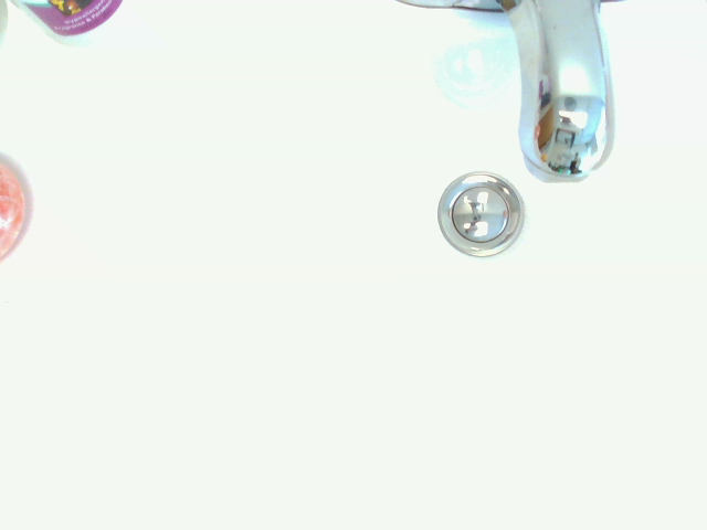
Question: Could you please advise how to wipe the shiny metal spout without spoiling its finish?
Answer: Gently, with a soft, non-abrasive cloth

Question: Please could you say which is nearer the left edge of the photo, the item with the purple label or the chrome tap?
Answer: The item with the purple label

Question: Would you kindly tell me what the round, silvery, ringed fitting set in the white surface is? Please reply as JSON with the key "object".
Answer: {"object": "drain"}

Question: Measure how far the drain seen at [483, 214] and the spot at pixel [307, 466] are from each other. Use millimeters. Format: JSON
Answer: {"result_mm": 213}

